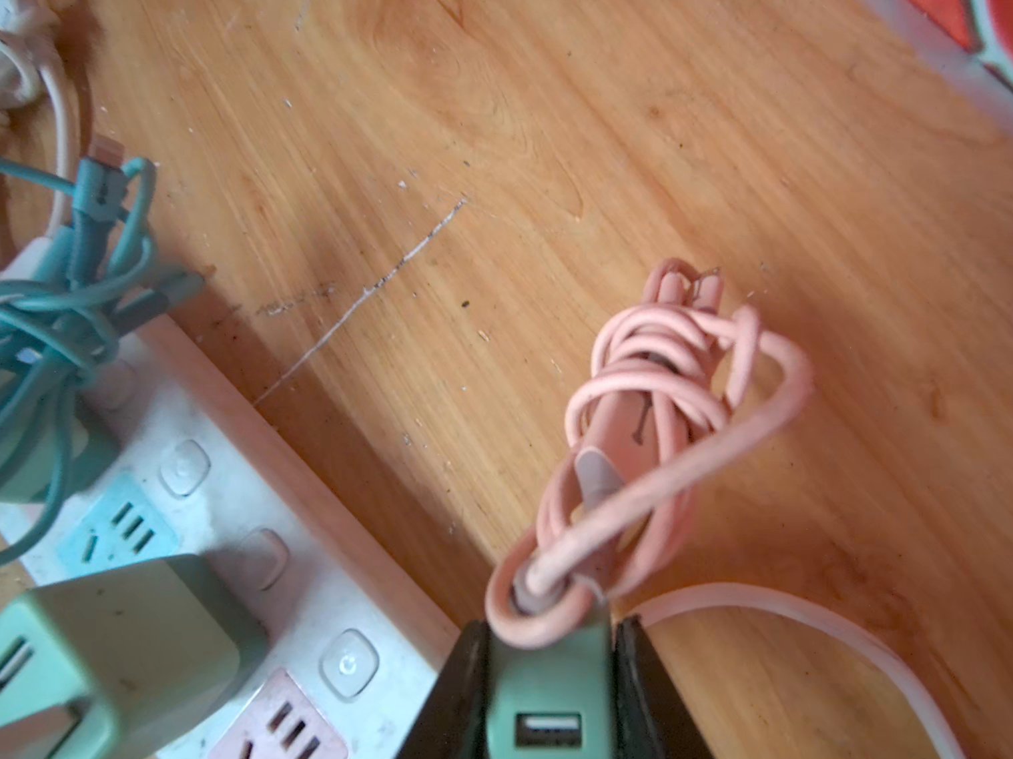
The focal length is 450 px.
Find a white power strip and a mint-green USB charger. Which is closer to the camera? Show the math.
White power strip: at (207, 473), depth ~ 15.1 cm
Mint-green USB charger: at (136, 643), depth ~ 10.9 cm
Depths: 10.9 < 15.1
Closer: mint-green USB charger
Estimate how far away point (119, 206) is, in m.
0.14
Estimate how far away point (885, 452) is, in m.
0.16
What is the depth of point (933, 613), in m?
0.15
